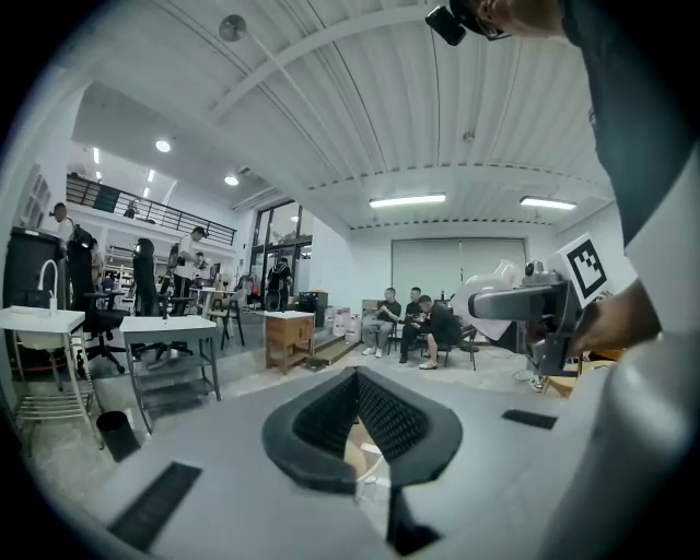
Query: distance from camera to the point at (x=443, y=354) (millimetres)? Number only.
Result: 2701
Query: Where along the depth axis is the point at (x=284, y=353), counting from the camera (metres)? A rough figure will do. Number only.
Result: 1.87
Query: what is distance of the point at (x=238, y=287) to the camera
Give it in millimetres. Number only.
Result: 5503
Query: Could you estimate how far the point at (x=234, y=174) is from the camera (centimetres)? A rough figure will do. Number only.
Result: 454
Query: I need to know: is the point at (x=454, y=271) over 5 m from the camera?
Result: No.
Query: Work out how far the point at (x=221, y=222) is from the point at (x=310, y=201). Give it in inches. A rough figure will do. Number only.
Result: 228
